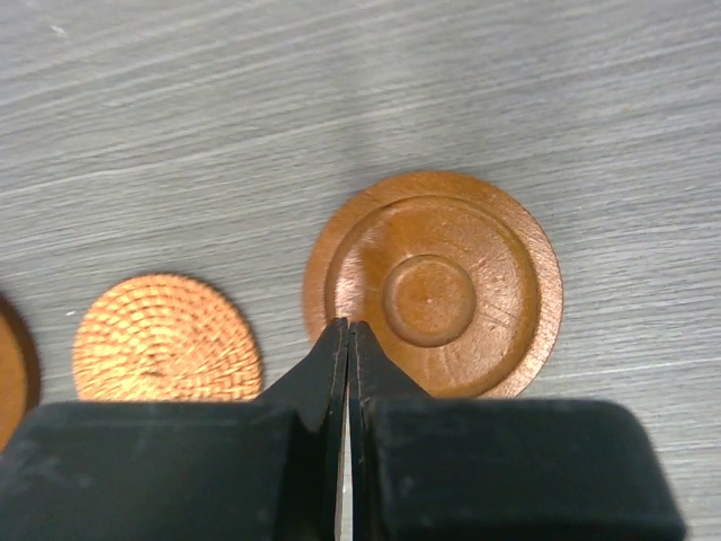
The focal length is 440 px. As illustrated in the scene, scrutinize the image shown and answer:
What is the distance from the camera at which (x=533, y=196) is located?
0.614ft

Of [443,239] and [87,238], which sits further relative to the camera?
[87,238]

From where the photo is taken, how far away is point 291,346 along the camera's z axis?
0.690ft

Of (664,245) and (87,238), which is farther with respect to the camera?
(87,238)

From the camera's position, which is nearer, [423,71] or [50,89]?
[423,71]

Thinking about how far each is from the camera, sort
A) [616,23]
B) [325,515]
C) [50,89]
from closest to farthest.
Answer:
[325,515] → [616,23] → [50,89]

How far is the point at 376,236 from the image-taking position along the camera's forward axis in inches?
7.53

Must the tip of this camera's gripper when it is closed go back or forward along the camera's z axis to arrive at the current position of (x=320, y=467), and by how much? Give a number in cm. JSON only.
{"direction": "back", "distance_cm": 9.5}

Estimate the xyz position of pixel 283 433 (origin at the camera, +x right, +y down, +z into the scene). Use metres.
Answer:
(-0.007, 0.015, 0.041)

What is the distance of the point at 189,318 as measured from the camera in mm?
210

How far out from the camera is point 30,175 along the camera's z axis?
0.726 feet

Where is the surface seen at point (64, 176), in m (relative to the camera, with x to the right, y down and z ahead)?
(-0.145, -0.049, 0.219)

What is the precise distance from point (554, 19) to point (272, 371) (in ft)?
0.65

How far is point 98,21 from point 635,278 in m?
0.27

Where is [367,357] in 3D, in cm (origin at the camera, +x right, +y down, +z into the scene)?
(0.3, 1.9, 10.5)

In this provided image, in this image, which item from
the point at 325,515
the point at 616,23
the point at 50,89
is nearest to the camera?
the point at 325,515

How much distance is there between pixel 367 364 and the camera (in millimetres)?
100

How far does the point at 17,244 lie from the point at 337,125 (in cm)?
17.7

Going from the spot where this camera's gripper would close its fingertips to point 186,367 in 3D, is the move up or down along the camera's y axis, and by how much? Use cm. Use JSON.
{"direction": "down", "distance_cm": 2.7}

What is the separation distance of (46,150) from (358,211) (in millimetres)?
162

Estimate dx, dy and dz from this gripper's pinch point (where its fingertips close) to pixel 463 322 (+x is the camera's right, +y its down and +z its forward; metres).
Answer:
(0.049, 0.002, 0.040)

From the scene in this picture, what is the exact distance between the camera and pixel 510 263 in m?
0.18

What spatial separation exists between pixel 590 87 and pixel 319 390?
0.561 ft

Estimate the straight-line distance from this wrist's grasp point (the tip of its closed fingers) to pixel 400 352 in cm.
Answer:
5.3

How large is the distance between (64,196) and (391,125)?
6.52 inches

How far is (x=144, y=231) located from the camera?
0.21m

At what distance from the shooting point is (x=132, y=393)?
0.721 feet
